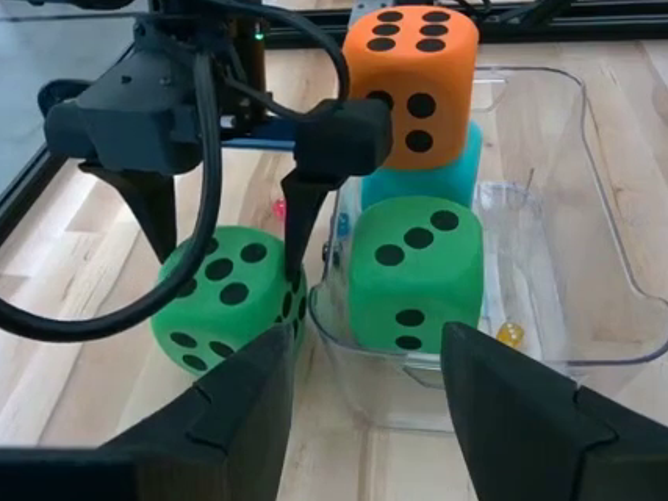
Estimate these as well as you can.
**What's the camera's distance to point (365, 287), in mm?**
289 mm

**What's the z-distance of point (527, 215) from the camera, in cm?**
42 cm

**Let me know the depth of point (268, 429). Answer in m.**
0.08 m

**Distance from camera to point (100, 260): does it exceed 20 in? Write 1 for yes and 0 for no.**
0

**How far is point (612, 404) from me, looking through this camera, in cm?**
7 cm

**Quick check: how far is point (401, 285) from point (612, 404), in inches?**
8 in

